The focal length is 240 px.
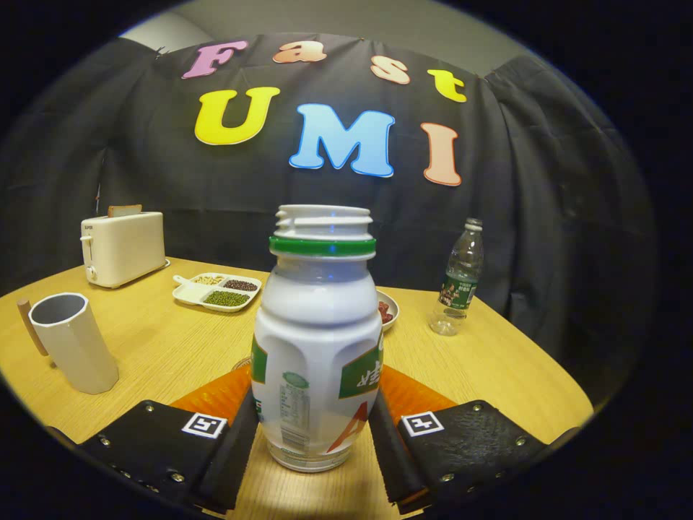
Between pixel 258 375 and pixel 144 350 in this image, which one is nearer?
pixel 258 375

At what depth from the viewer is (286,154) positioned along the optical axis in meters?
0.699

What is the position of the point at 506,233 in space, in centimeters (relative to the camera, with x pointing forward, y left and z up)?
(74.7, -61.3, 12.0)

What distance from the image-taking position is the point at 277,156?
698 mm

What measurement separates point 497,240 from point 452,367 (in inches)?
27.10

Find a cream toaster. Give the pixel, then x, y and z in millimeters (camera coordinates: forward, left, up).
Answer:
(123, 248), at (328, 460, 36)

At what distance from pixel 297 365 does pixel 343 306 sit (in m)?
0.029

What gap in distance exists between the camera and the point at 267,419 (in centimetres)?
8.3

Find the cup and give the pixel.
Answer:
[73, 344]

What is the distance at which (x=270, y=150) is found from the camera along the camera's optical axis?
693mm

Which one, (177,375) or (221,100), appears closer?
(177,375)

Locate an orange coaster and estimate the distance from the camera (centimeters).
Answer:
[213,396], 7.9 centimeters

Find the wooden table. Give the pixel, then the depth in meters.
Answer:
(173, 347), 0.223 meters

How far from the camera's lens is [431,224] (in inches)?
30.44

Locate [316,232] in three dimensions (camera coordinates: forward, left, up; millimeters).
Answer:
(75, 9, 10)

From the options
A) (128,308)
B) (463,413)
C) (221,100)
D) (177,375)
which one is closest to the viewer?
(463,413)

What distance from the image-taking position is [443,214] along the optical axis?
76.8 cm

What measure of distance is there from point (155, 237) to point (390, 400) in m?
0.618

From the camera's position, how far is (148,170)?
0.674 metres

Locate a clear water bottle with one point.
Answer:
(460, 282)

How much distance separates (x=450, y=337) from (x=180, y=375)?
1.363 feet

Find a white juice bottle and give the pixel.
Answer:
(316, 339)

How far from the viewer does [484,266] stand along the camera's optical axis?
787 mm
